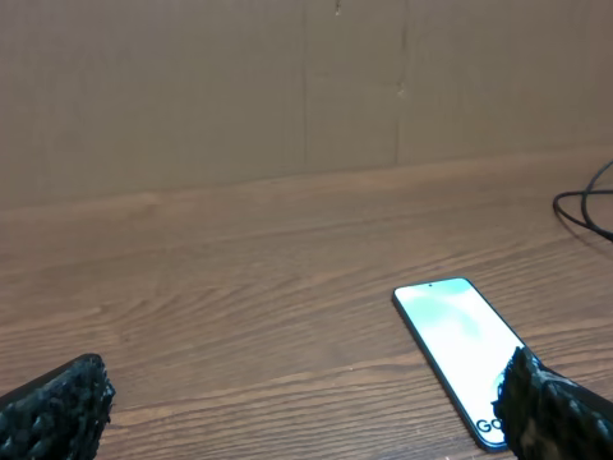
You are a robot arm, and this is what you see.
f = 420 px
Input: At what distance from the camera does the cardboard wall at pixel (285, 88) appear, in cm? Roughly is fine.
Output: Around 57 centimetres
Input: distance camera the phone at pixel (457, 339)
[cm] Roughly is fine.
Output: Around 32 centimetres
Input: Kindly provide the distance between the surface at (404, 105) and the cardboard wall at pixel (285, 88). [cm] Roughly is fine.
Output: Around 18 centimetres
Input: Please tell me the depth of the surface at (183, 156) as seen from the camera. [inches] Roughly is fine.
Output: Around 23 inches
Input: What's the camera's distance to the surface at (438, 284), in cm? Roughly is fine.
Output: Around 38 centimetres
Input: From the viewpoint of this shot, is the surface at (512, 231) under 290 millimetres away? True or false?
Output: False
